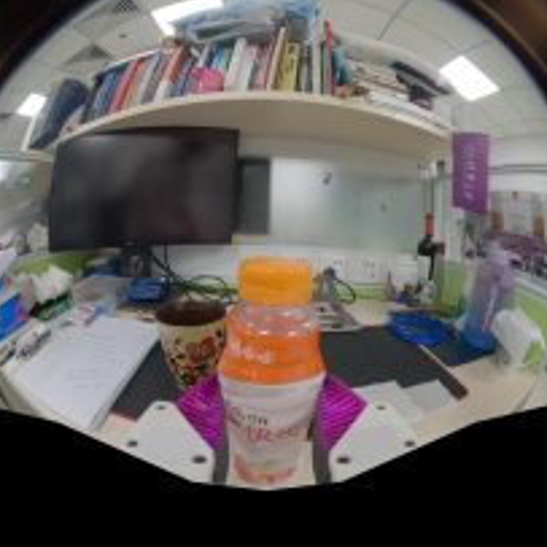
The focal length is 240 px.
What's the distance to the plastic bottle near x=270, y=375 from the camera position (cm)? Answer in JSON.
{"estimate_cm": 9.4}
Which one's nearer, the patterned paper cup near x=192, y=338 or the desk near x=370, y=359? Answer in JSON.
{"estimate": "patterned paper cup"}
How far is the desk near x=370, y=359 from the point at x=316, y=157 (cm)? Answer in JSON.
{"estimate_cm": 57.2}
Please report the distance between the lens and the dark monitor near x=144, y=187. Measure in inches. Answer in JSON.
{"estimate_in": 20.0}
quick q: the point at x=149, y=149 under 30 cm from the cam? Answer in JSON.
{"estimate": false}
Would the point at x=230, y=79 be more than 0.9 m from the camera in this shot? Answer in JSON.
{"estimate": false}
